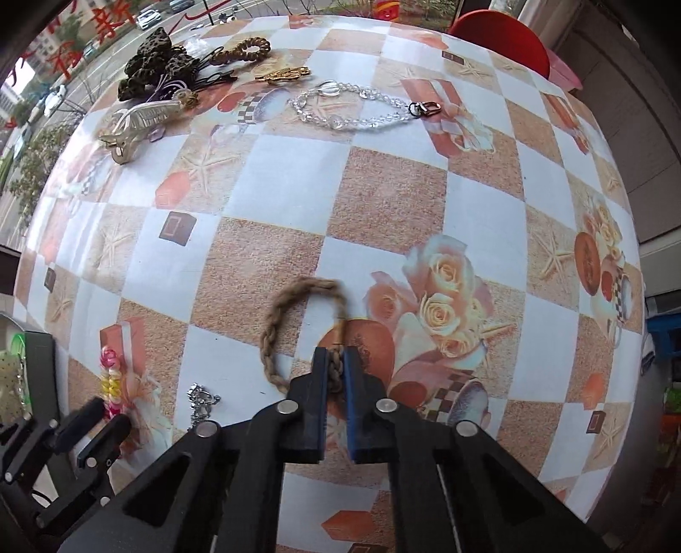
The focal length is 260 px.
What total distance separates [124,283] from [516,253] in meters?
0.26

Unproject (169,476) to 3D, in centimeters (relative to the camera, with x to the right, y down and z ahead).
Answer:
(-4.4, 5.0, 4.6)

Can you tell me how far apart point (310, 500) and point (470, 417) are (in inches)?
4.09

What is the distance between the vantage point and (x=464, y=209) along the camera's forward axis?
0.14m

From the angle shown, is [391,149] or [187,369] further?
[391,149]

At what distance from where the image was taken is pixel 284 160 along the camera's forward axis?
149 mm

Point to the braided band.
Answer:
(298,323)

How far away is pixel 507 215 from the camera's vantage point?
5.55 inches

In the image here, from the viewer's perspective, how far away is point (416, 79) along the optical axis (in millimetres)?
164

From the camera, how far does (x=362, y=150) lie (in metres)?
0.15

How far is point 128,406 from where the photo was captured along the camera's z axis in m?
0.12

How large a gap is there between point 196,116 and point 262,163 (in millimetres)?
95

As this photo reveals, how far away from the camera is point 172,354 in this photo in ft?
0.43

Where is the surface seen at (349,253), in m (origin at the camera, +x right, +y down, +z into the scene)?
(0.008, -0.020, 0.138)

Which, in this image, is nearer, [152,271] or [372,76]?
[152,271]

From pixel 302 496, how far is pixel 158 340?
0.13 m

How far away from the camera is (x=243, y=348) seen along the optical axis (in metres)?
0.13
